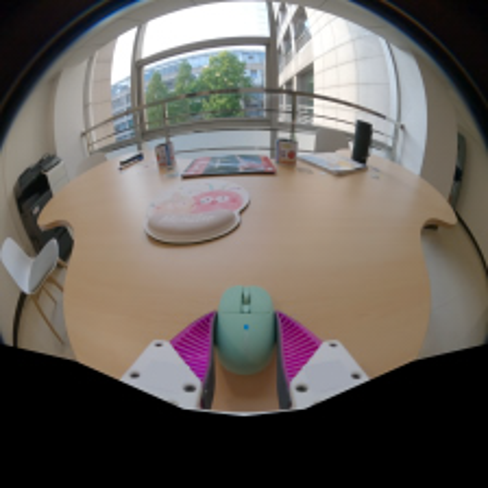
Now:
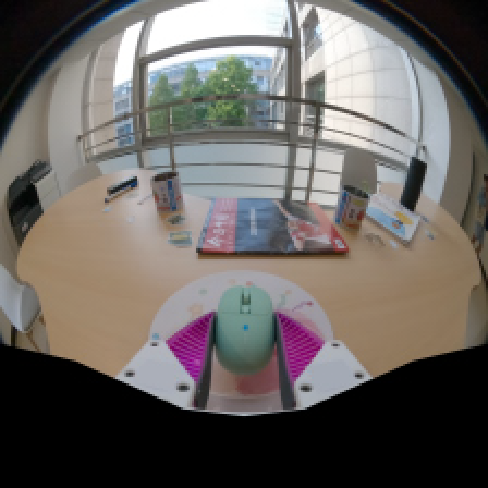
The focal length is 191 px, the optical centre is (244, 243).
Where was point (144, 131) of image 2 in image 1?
[143, 125]
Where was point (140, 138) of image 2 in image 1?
[139, 131]
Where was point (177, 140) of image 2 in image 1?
[172, 131]
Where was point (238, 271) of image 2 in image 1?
[203, 181]
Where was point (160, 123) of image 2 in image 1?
[156, 118]
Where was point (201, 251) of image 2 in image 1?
[184, 177]
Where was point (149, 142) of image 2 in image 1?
[147, 134]
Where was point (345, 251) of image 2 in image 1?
[275, 173]
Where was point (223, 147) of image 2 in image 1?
[213, 135]
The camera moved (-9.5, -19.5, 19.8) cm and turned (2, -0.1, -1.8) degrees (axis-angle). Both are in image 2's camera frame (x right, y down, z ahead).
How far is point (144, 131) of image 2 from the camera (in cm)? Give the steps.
Match in image 1: (143, 125)
Lens distortion: too large to triangulate
Estimated depth ≈ 152.3 cm
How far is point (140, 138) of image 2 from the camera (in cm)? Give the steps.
Match in image 1: (139, 131)
Lens distortion: too large to triangulate
Estimated depth ≈ 151.5 cm
